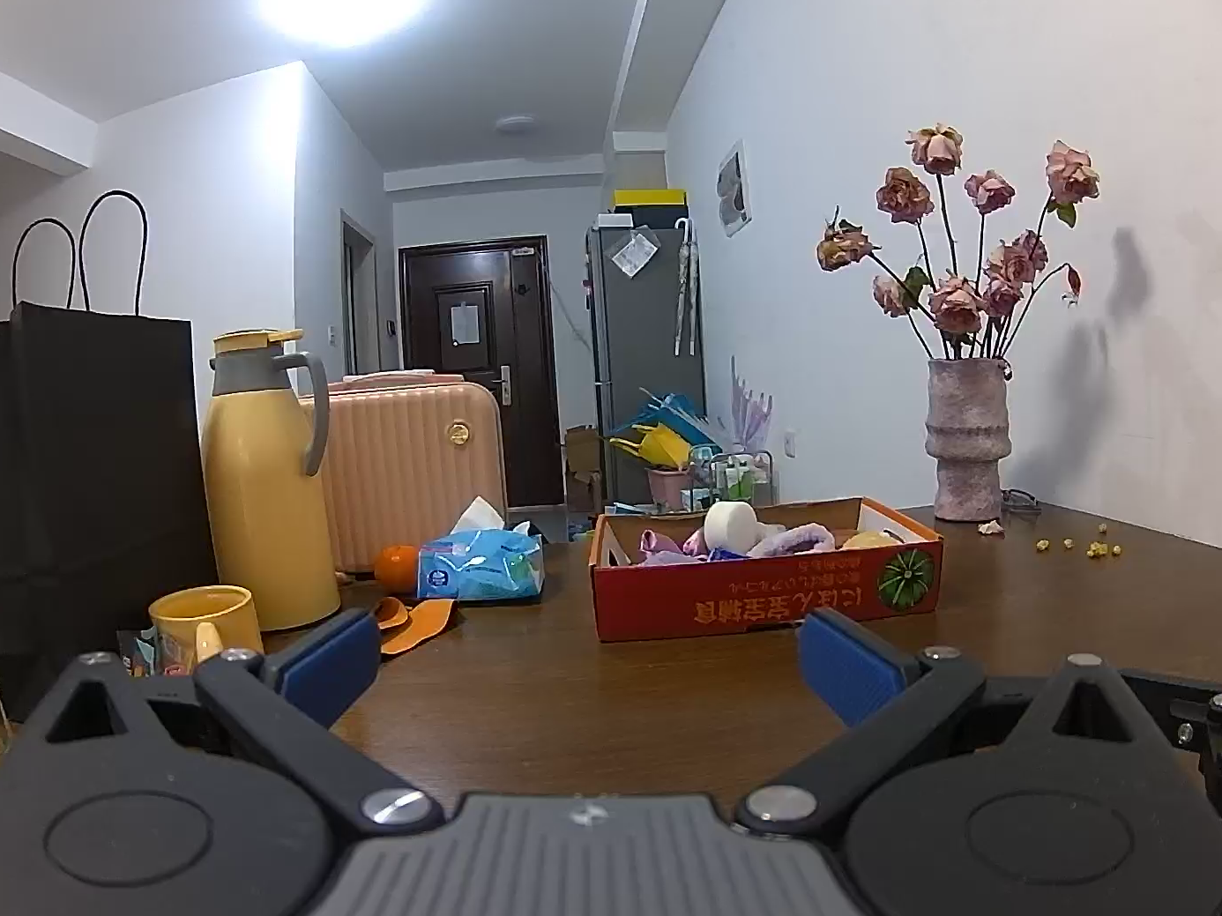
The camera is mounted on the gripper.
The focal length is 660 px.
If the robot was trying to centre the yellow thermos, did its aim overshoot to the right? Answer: yes
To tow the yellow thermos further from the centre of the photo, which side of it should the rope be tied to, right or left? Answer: left
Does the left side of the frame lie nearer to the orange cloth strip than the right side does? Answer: yes
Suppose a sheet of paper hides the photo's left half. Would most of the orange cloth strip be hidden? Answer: yes
